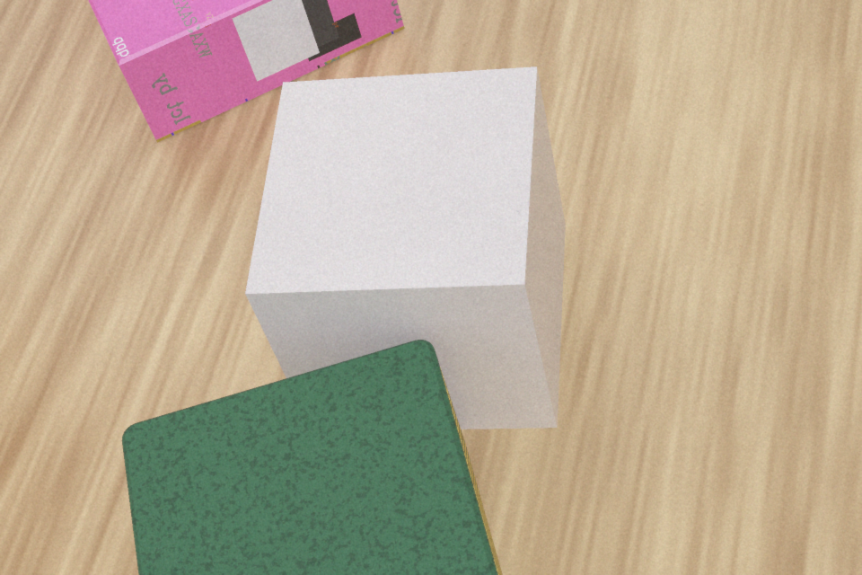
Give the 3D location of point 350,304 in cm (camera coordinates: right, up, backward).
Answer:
(-1.5, -0.3, -29.0)

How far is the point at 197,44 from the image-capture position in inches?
14.55

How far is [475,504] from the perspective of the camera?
10.69 inches

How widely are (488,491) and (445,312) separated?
0.047 m

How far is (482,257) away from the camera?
0.934 feet

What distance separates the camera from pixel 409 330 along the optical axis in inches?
11.63

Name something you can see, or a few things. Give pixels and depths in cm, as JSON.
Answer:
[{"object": "cube", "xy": [417, 234], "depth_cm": 29.0}]

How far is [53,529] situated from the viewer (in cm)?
33.0

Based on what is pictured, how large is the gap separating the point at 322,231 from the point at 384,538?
0.200ft

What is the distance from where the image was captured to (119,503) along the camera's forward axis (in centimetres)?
33.0

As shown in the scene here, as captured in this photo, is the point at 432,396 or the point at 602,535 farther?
the point at 602,535

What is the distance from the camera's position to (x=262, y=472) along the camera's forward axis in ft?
0.926

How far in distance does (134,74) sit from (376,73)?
60 millimetres

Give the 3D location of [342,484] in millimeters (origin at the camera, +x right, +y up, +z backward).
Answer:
(-16, -35, -278)

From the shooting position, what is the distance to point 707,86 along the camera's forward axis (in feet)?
1.203

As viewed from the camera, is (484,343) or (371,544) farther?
(484,343)

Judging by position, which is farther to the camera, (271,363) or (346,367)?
(271,363)
